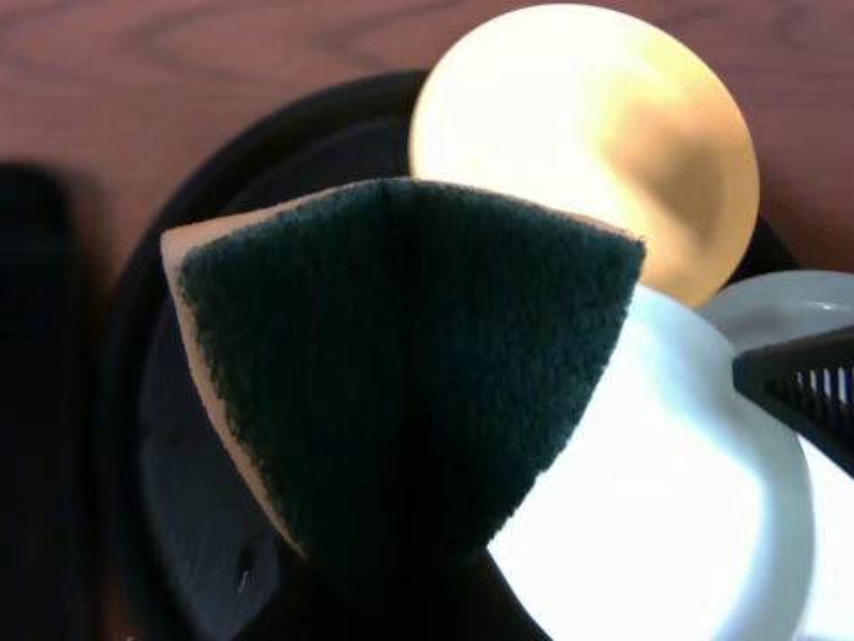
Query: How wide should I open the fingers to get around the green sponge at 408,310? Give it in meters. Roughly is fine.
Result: I'd estimate 0.05 m.
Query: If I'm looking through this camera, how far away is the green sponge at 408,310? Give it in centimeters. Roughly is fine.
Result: About 7 cm.
